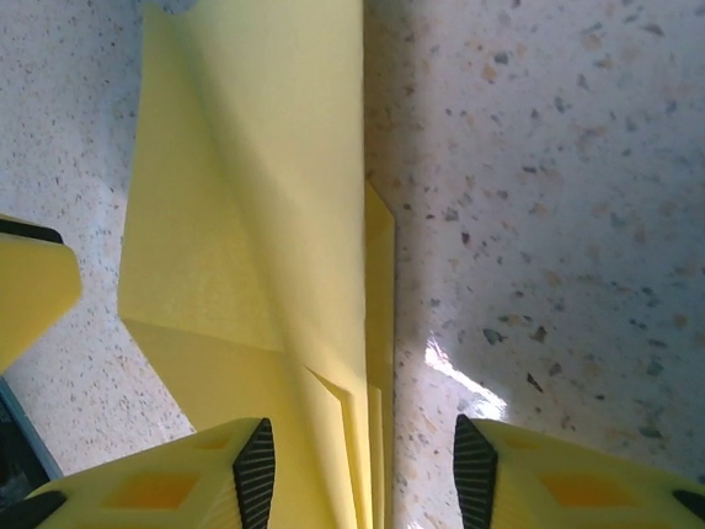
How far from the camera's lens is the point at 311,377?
13.8 centimetres

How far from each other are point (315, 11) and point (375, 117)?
0.032 metres

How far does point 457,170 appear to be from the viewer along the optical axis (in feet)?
0.328

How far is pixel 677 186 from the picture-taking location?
0.075 metres

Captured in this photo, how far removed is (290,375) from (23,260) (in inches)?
2.98

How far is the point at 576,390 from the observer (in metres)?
0.090

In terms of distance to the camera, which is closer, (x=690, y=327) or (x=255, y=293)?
(x=690, y=327)

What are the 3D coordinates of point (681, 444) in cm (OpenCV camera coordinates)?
(5.6, 3.1, 8.0)

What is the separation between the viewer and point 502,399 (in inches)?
3.96

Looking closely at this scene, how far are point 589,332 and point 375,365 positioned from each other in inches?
2.00

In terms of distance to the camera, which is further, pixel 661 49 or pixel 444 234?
pixel 444 234

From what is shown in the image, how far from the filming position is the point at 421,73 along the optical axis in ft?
0.336

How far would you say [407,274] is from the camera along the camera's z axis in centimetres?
11.2

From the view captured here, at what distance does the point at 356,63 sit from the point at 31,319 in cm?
9.7

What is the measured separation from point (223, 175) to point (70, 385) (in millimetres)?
196

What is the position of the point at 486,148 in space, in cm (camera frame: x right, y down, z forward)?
(2.7, -2.3, 9.5)

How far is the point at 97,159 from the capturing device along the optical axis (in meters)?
0.212

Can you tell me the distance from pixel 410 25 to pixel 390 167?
3.0 centimetres

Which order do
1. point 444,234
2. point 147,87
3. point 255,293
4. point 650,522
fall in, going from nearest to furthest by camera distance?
point 650,522 < point 444,234 < point 255,293 < point 147,87

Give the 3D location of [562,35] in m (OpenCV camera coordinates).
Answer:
(0.037, -0.040, 0.083)

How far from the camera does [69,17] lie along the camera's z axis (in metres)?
0.211

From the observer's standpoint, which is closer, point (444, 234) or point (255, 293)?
point (444, 234)

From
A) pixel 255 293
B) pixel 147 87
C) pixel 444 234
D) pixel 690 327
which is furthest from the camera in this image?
pixel 147 87
